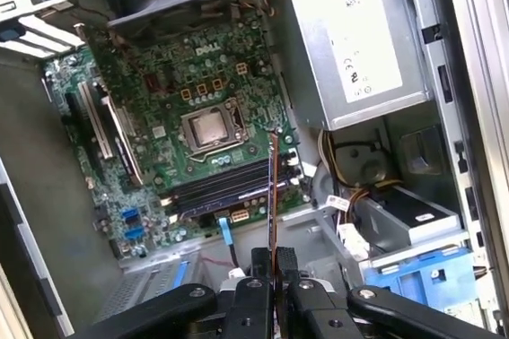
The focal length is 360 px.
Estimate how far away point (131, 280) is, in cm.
40.5
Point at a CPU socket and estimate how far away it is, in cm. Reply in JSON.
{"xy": [215, 128], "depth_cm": 39.8}
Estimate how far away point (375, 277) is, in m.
0.27
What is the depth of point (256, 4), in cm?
35.3
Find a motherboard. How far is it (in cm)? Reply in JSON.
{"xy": [173, 120], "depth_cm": 40.1}
